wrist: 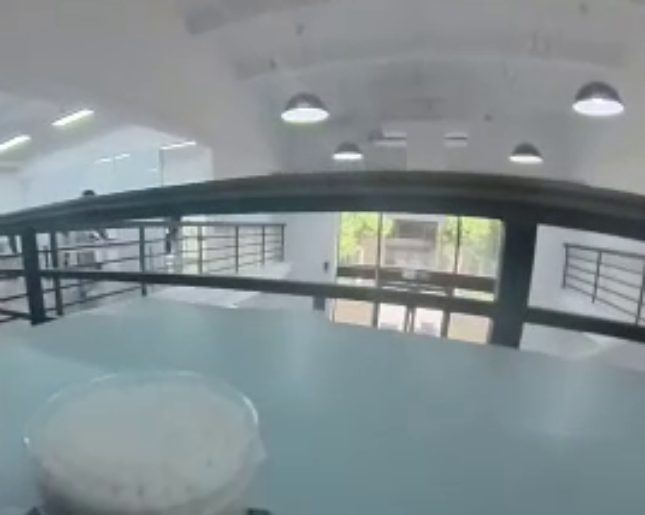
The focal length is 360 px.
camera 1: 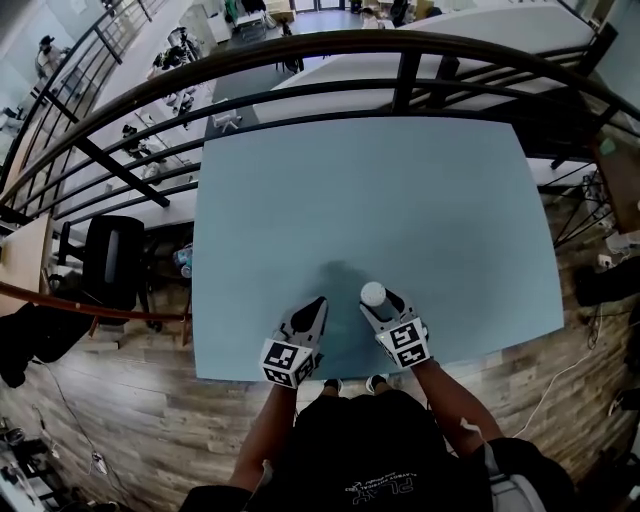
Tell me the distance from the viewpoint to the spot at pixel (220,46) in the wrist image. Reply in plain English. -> Roughly 4.8 metres.
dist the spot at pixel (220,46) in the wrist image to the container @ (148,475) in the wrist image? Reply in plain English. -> Roughly 5.7 metres in a straight line.
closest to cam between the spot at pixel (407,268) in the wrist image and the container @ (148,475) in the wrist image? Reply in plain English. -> The container @ (148,475) in the wrist image, by the look of it.
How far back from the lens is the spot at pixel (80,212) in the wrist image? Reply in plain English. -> Roughly 0.9 metres from the viewpoint.
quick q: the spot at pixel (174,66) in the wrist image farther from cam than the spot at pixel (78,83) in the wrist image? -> yes
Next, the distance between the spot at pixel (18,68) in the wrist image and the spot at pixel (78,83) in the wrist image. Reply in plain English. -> Roughly 0.7 metres.
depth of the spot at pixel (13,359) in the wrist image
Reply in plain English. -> Its depth is about 0.3 metres.
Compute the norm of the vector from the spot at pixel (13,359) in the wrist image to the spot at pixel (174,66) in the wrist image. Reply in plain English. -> 5.0 metres or so.
